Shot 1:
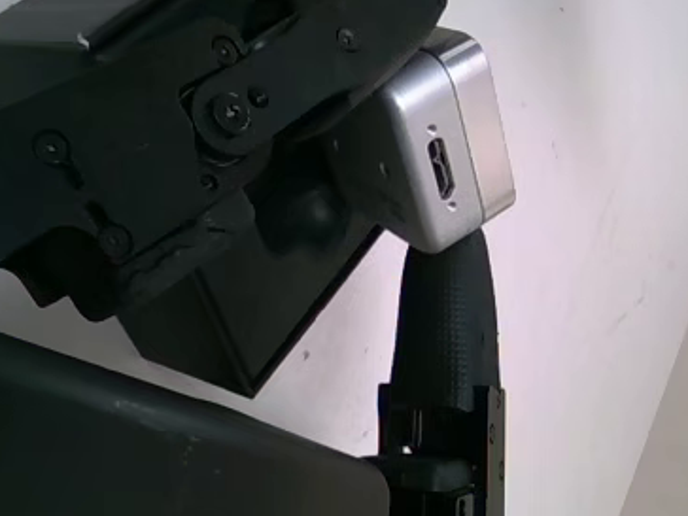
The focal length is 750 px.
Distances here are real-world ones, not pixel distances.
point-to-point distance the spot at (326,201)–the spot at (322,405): 106 mm
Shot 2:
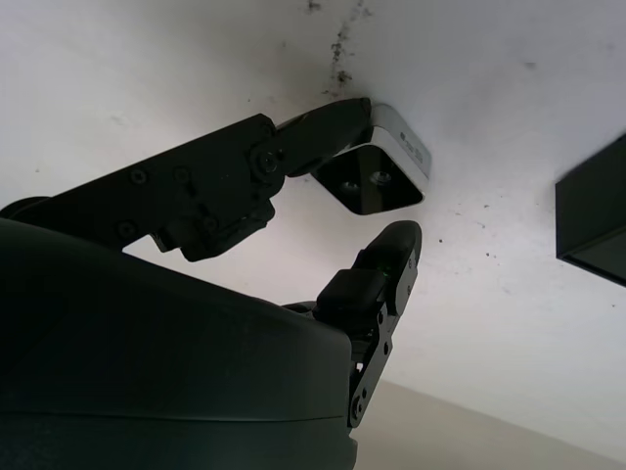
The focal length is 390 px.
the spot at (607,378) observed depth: 327 mm
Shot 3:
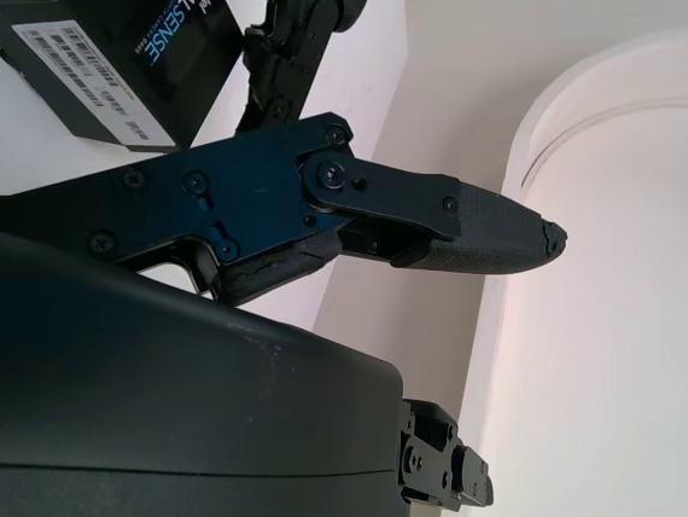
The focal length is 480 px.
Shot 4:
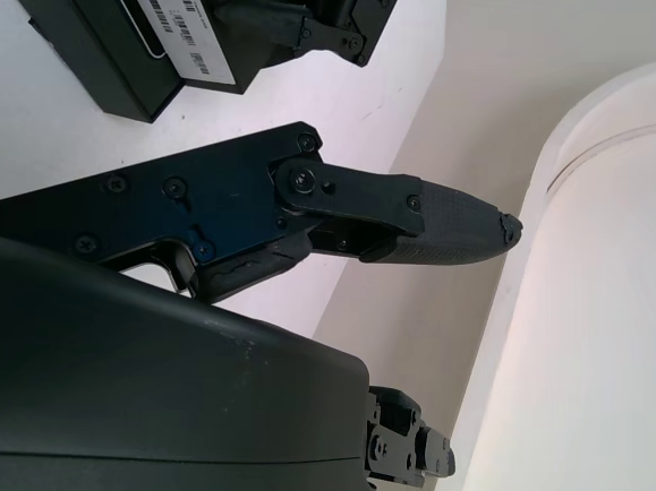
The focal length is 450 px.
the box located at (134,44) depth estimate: 216 mm
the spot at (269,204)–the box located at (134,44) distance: 178 mm
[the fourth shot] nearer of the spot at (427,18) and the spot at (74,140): the spot at (74,140)
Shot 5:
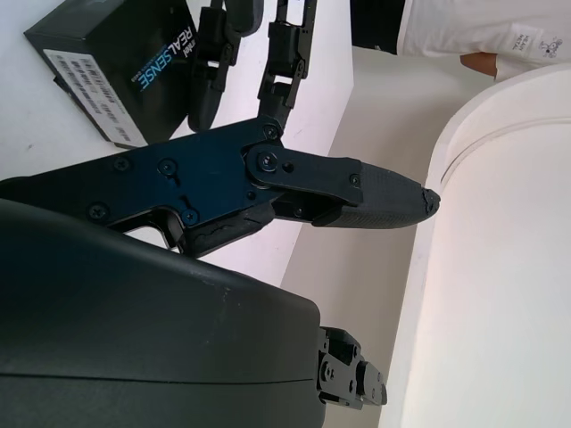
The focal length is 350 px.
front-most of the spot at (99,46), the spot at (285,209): the spot at (285,209)
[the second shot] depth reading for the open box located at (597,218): 128 mm
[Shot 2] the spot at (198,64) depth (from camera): 170 mm
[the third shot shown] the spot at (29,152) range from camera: 238 mm
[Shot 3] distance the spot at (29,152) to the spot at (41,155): 6 mm
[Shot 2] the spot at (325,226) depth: 255 mm
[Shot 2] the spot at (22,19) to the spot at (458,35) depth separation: 54 mm
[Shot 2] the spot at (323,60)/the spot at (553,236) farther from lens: the spot at (553,236)
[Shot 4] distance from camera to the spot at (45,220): 69 mm
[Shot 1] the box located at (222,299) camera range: 149 mm
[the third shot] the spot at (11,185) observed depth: 234 mm
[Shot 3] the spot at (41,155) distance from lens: 244 mm
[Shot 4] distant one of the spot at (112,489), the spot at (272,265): the spot at (272,265)
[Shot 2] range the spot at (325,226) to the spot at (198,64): 124 mm
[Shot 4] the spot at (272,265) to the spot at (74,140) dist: 216 mm
